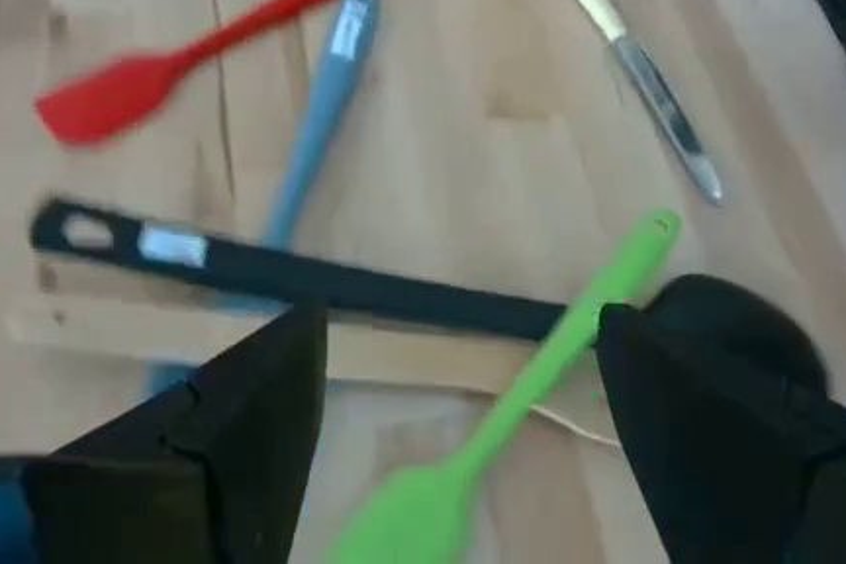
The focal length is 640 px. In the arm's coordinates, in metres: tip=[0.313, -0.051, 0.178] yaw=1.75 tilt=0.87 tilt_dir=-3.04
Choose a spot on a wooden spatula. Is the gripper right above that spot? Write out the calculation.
Wooden spatula: at (122, 335)
Spot straight below the gripper: (402, 467)
Gap right in the image ≈ -0.108 m
Gap up in the image ≈ 0.041 m
Image right, in the arm's axes = (cos(yaw), sin(yaw)) = (cos(1.75), sin(1.75)) = (-0.178, 0.984)
Image up, in the arm's axes = (-sin(yaw), cos(yaw)) = (-0.984, -0.178)
Move = gap right * image right + gap up * image up = -0.108 * (-0.178, 0.984) + 0.041 * (-0.984, -0.178) = (-0.021, -0.114) m
New position = tip + move = (0.313, -0.051) + (-0.021, -0.114) = (0.292, -0.165) m
Length of the move = sqrt((-0.021)^2 + (-0.114)^2) = 0.116 m
Lined up (within 0.02 m)? 0.116 >= 0.02, so no
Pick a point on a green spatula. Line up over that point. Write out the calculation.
Green spatula: at (531, 373)
Spot straight below the gripper: (402, 467)
Gap right in the image ≈ 0.051 m
Gap up in the image ≈ 0.033 m
Image right, in the arm's axes = (cos(yaw), sin(yaw)) = (cos(1.75), sin(1.75)) = (-0.178, 0.984)
Image up, in the arm's axes = (-sin(yaw), cos(yaw)) = (-0.984, -0.178)
Move = gap right * image right + gap up * image up = 0.051 * (-0.178, 0.984) + 0.033 * (-0.984, -0.178) = (-0.042, 0.044) m
New position = tip + move = (0.313, -0.051) + (-0.042, 0.044) = (0.271, -0.007) m
Length of the move = sqrt((-0.042)^2 + 0.044^2) = 0.061 m
Already lined up (within 0.02 m)? 0.061 >= 0.02, so no
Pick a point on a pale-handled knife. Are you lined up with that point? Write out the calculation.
Pale-handled knife: at (619, 40)
Spot straight below the gripper: (402, 467)
Gap right in the image ≈ 0.123 m
Gap up in the image ≈ 0.229 m
Image right, in the arm's axes = (cos(yaw), sin(yaw)) = (cos(1.75), sin(1.75)) = (-0.178, 0.984)
Image up, in the arm's axes = (-sin(yaw), cos(yaw)) = (-0.984, -0.178)
Move = gap right * image right + gap up * image up = 0.123 * (-0.178, 0.984) + 0.229 * (-0.984, -0.178) = (-0.247, 0.080) m
New position = tip + move = (0.313, -0.051) + (-0.247, 0.080) = (0.066, 0.029) m
Length of the move = sqrt((-0.247)^2 + 0.080^2) = 0.260 m
Lined up (within 0.02 m)? 0.260 >= 0.02, so no
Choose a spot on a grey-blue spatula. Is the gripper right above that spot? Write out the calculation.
Grey-blue spatula: at (316, 106)
Spot straight below the gripper: (402, 467)
Gap right in the image ≈ -0.044 m
Gap up in the image ≈ 0.162 m
Image right, in the arm's axes = (cos(yaw), sin(yaw)) = (cos(1.75), sin(1.75)) = (-0.178, 0.984)
Image up, in the arm's axes = (-sin(yaw), cos(yaw)) = (-0.984, -0.178)
Move = gap right * image right + gap up * image up = -0.044 * (-0.178, 0.984) + 0.162 * (-0.984, -0.178) = (-0.152, -0.072) m
New position = tip + move = (0.313, -0.051) + (-0.152, -0.072) = (0.161, -0.123) m
Length of the move = sqrt((-0.152)^2 + (-0.072)^2) = 0.168 m
Lined up (within 0.02 m)? 0.168 >= 0.02, so no
